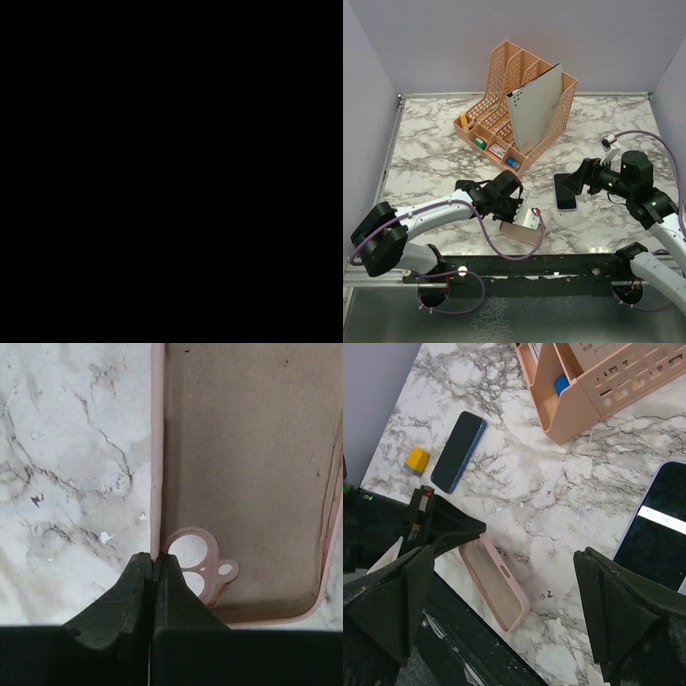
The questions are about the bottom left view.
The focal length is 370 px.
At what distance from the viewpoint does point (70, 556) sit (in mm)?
224

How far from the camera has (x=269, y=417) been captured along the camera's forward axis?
13.9 cm

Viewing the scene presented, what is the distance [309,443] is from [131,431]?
8.7 cm

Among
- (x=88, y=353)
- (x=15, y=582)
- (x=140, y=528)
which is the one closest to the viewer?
(x=88, y=353)

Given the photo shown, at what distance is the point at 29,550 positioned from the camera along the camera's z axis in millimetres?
231

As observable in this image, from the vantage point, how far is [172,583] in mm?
107

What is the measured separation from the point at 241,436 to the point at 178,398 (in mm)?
28

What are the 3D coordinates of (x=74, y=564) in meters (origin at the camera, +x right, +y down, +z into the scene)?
(-0.059, 0.030, 0.225)

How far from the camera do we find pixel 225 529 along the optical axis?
15.0 centimetres

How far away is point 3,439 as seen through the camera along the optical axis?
0.684 ft

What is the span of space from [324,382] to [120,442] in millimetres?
99

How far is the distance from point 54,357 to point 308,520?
0.475ft

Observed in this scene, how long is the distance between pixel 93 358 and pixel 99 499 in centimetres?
7.2

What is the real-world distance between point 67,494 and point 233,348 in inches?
4.80

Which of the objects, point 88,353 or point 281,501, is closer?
point 281,501

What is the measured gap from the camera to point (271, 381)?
5.35 inches

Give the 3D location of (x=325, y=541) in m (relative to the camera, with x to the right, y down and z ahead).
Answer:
(0.065, 0.012, 0.155)

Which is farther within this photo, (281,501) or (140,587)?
(281,501)

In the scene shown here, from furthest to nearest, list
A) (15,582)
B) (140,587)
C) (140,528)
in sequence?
(15,582), (140,528), (140,587)

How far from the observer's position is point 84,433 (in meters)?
0.194

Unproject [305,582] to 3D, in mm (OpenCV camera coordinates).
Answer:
(59, 30, 160)

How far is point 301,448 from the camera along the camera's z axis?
5.64 inches

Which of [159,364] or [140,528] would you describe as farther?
[140,528]
